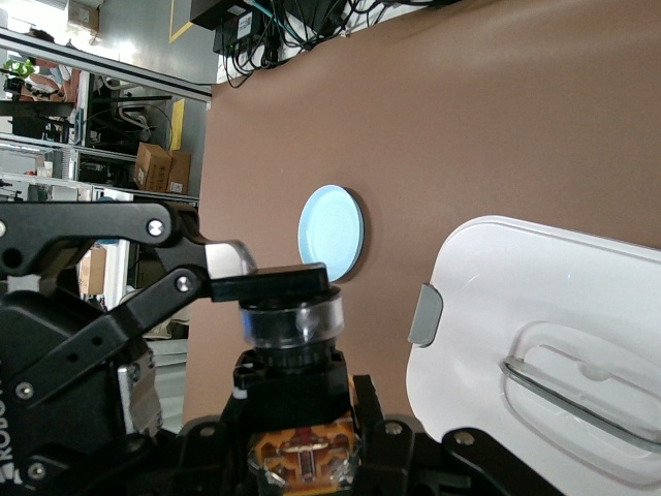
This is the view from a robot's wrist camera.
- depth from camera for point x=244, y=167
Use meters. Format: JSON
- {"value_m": 1.086}
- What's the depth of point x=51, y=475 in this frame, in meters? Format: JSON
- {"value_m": 0.119}
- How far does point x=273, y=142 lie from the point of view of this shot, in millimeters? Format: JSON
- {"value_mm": 976}
